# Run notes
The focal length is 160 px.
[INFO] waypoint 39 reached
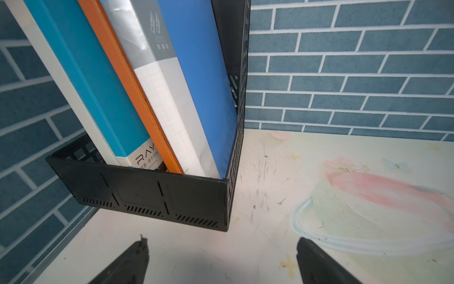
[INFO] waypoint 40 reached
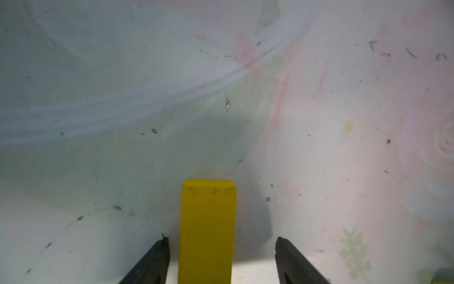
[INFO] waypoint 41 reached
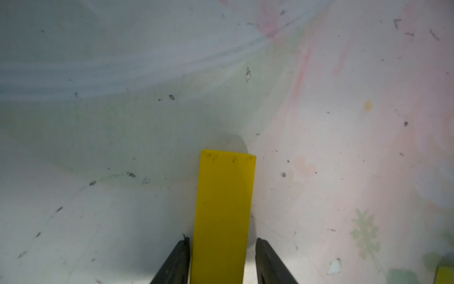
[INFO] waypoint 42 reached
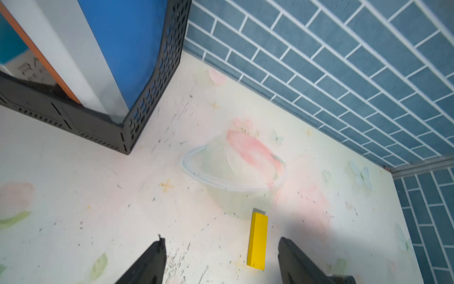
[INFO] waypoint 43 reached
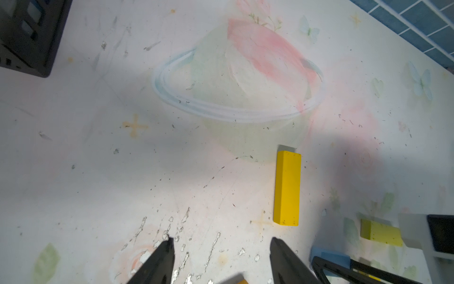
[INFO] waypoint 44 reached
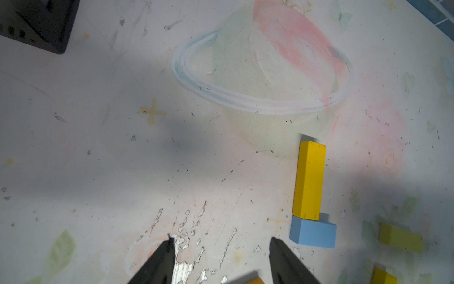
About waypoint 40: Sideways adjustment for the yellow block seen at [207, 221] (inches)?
0.3in to the left
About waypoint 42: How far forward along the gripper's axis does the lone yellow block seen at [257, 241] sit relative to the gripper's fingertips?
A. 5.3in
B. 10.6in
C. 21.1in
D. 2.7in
A.
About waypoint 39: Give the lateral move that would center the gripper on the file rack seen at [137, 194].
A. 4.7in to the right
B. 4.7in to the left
B.
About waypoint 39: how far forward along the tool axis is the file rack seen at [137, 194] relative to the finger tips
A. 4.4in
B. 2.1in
A.
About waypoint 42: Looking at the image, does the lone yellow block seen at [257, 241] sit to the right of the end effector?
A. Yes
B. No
A.
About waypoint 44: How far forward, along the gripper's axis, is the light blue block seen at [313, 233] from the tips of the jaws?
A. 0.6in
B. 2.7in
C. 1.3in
B.
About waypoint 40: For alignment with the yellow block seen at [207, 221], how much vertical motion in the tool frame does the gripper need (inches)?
0.8in up
